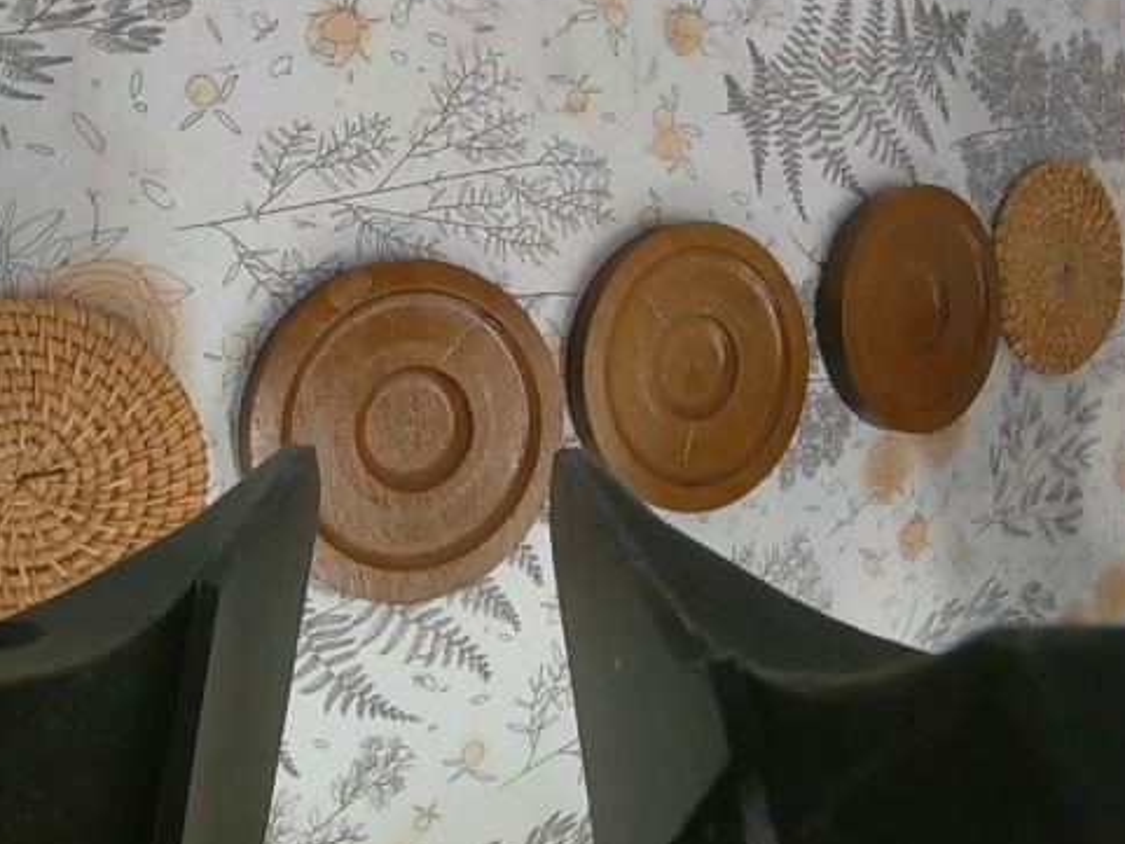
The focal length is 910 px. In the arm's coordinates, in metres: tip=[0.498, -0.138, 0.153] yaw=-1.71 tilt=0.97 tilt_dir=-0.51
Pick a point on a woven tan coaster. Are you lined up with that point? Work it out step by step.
Woven tan coaster: at (12, 443)
Going straight down, the gripper lands at: (222, 411)
Error right in the picture ≈ -0.057 m
Error up in the picture ≈ -0.006 m
Picture right, in the arm's axes = (cos(yaw), sin(yaw)) = (cos(-1.71), sin(-1.71)) = (-0.139, -0.990)
Picture up, in the arm's axes = (-sin(yaw), cos(yaw)) = (0.990, -0.139)
Move = error right × picture right + error up × picture up = -0.057 × (-0.139, -0.990) + (-0.006) × (0.990, -0.139) = (0.002, 0.057) m
Goal = tip + move = (0.498, -0.138) + (0.002, 0.057) = (0.500, -0.081) m
Length of the move = √(0.002² + 0.057²) = 0.057 m
Lined up (within 0.02 m)? 0.057 ≥ 0.02, so no
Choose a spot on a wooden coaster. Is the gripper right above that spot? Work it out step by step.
Wooden coaster: at (408, 370)
Going straight down, the gripper lands at: (222, 411)
Error right in the picture ≈ 0.057 m
Error up in the picture ≈ 0.012 m
Picture right, in the arm's axes = (cos(yaw), sin(yaw)) = (cos(-1.71), sin(-1.71)) = (-0.139, -0.990)
Picture up, in the arm's axes = (-sin(yaw), cos(yaw)) = (0.990, -0.139)
Move = error right × picture right + error up × picture up = 0.057 × (-0.139, -0.990) + 0.012 × (0.990, -0.139) = (0.004, -0.058) m
Goal = tip + move = (0.498, -0.138) + (0.004, -0.058) = (0.502, -0.196) m
Length of the move = √(0.004² + (-0.058)²) = 0.058 m
Lined up (within 0.02 m)? 0.058 ≥ 0.02, so no
